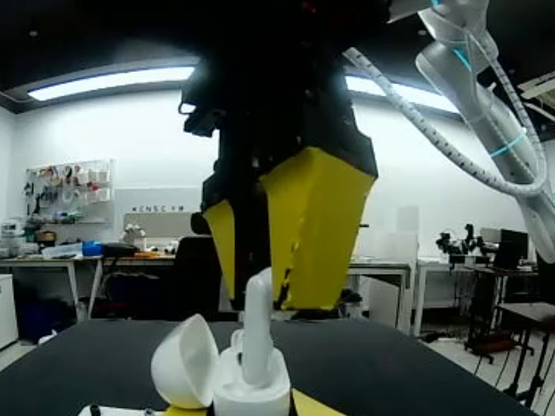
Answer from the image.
> How much extra distance from the camera does pixel (223, 328) have compared with pixel (380, 345), in centimeters?
8.1 cm
> Is pixel (276, 241) nearer to the point the photo was taken from than pixel (5, 249)? Yes or no?
yes
> In terms of distance from the camera, by what margin does pixel (23, 317) exceed pixel (102, 377), in centimeters?
171.0 cm
> Find the real distance, not the image one, between pixel (276, 241) and pixel (380, 345). I need it in centimeters.
52.4 cm
> Is the camera more than 20 cm away from pixel (380, 384)? Yes or no?
yes
> How much distance lies between pixel (5, 249) and pixel (380, 384), point to point, in centimeters?
334.7 cm
